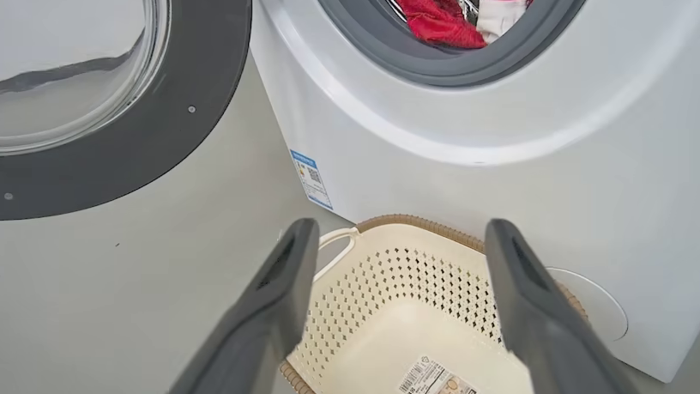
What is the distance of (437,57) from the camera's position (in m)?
0.405

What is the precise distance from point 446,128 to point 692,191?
0.751ft

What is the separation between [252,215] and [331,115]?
13.46 inches

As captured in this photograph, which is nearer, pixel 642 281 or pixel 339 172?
pixel 642 281

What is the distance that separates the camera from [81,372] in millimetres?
639

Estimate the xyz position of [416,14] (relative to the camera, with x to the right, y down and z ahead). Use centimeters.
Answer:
(7.7, -20.9, 46.2)

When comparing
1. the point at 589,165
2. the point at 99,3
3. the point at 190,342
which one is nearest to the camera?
the point at 589,165

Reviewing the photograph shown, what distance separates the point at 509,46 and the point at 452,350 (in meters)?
0.363

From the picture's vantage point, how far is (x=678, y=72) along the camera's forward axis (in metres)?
0.240

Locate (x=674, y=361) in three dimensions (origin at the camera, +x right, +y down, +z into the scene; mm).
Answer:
(313, 160, 385)

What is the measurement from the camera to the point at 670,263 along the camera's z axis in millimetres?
325

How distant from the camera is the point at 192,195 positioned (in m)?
0.920

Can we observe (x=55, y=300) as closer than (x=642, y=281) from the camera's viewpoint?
No

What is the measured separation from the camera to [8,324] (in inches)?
29.18

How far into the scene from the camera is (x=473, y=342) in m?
0.516

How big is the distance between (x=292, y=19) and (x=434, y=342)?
44.2 cm

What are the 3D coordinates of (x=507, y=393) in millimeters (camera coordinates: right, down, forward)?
(174, 216, 464)

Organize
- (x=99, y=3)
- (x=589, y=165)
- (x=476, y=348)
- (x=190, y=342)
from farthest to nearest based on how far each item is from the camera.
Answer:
(x=190, y=342) > (x=476, y=348) > (x=99, y=3) > (x=589, y=165)

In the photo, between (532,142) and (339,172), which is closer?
(532,142)

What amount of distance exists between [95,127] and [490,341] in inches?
19.99

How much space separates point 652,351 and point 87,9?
645 millimetres

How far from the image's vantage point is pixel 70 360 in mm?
661

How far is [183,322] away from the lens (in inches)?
26.14
